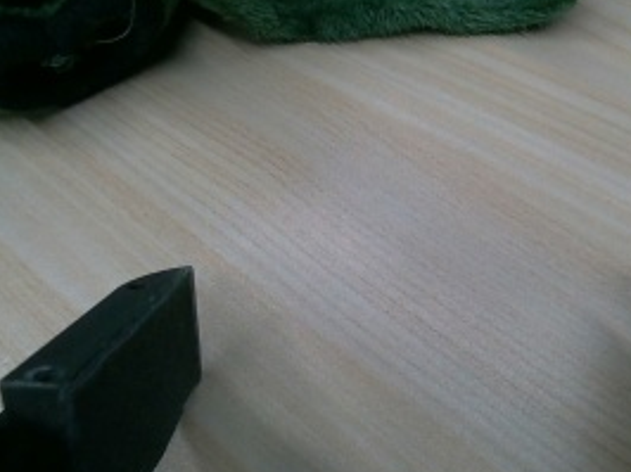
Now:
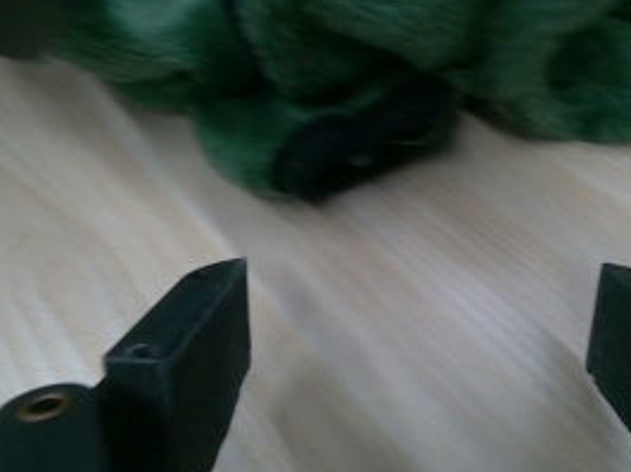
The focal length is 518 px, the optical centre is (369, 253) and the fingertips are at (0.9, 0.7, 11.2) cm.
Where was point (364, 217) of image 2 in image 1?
[92, 131]
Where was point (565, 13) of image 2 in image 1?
out of view
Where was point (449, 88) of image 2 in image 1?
out of view
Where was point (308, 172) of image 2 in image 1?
out of view
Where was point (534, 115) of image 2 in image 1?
[243, 10]
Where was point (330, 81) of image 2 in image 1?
out of view
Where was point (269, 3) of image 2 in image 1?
out of view
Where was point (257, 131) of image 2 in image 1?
out of view
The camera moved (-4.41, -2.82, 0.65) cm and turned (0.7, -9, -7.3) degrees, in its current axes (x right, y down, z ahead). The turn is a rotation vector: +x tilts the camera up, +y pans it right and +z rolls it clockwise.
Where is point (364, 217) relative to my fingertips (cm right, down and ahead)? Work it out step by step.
In image 1: (92, 131)
Lens distortion: small
With the camera's turn undone = (92, 131) rotated by (-0.7, 9, 7.3) degrees = (205, 118)
Shift in x = 205 - 364 = -159 px
Pixels from centre = 205 - 369 = -164 px
Depth = (focal length * move right - pixels from centre * move ahead) / shift = (518 * (-4.41) - (-164) * 0.65) / (-159) = (-2284.38 - (-106.6)) / (-159) = -2177.78 / (-159) = 13.7 cm
Right of the camera = (x - centre x) * depth / focal length = (364 - 369) * 13.7 / 518 = -0.1 cm
Down from the camera = (y - centre y) * depth / focal length = (217 - 253) * 13.7 / 518 = -1.0 cm
Offset = (right, down, depth) - fingertips = (-0.1, -1.0, 13.7) - (0.9, 0.7, 11.2) = (-1.0, -1.7, 2.5) cm
Between the fingers? no
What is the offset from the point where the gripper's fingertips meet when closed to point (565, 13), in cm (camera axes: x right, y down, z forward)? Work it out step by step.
In image 1: out of view, so can't triangulate
Estimated depth: about 11.4 cm
Right of the camera = (x - centre x) * depth / focal length = (565 - 369) * 11.4 / 518 = 4.3 cm
Down from the camera = (y - centre y) * depth / focal length = (13 - 253) * 11.4 / 518 = -5.3 cm
Offset = (right, down, depth) - fingertips = (4.3, -5.3, 11.4) - (0.9, 0.7, 11.2) = (3.4, -6.0, 0.2) cm
Between the fingers? no
